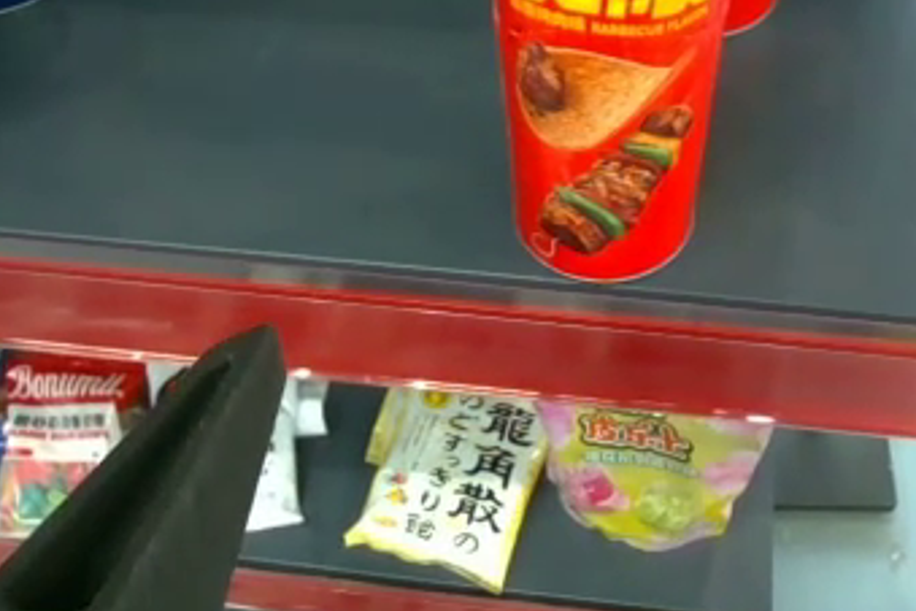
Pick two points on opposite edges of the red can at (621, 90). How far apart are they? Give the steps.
Physical span ≈ 5.5 cm
Endpoints: (506, 90), (711, 90)
Apparent span = 711 − 506 = 205 px
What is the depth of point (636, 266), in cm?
30.0
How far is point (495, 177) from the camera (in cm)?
34.0
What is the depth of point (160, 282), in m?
0.327
